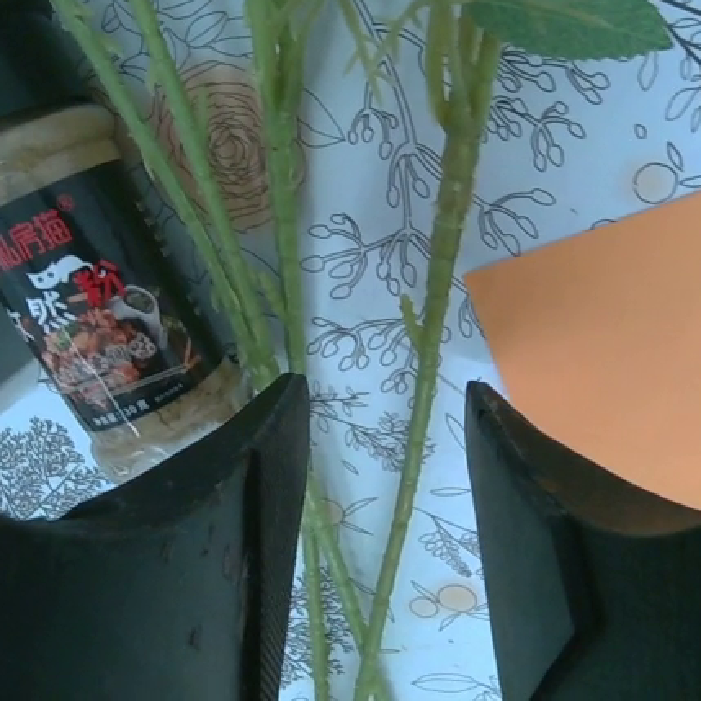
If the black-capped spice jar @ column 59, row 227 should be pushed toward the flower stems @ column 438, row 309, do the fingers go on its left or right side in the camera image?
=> left
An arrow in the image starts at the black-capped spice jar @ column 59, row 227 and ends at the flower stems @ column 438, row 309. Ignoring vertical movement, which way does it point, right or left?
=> right
